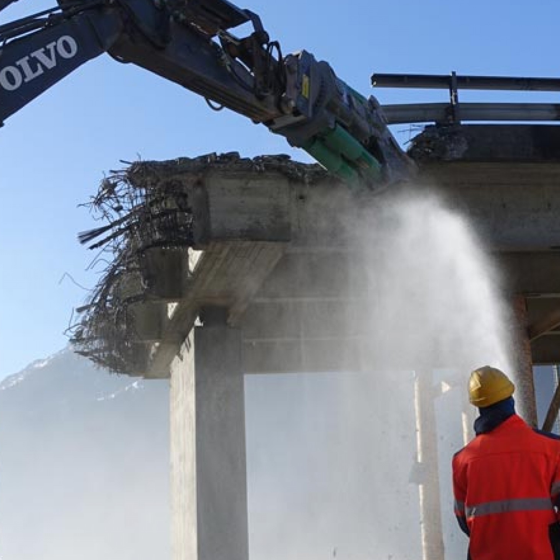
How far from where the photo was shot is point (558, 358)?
1835cm

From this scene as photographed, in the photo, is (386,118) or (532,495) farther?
(386,118)

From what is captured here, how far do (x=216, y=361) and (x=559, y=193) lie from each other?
4.36m

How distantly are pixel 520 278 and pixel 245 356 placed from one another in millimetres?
4872

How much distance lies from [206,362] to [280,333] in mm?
2904

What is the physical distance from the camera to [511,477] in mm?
5354

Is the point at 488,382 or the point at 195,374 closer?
the point at 488,382

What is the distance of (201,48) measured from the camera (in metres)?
8.79

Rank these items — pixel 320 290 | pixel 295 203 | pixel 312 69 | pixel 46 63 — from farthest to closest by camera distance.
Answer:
pixel 320 290
pixel 295 203
pixel 312 69
pixel 46 63

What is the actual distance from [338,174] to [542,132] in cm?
292

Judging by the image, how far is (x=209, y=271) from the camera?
11.6 metres

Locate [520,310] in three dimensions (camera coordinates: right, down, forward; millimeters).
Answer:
(3068, 390, 13932)

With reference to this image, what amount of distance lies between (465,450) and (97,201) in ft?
22.5

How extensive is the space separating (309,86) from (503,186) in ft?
12.1

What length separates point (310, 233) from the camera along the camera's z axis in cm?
1168

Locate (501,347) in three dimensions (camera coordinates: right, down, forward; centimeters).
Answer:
(285, 86, 1404)

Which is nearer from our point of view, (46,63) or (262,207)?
(46,63)

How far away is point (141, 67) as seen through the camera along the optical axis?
870cm

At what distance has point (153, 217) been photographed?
11693 millimetres

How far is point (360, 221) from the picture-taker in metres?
11.9

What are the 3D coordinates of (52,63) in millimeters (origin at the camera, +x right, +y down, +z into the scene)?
(-1556, -1480, 7473)

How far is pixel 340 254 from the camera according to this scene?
44.4 feet

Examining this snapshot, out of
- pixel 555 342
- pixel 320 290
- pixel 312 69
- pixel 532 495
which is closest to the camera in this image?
pixel 532 495
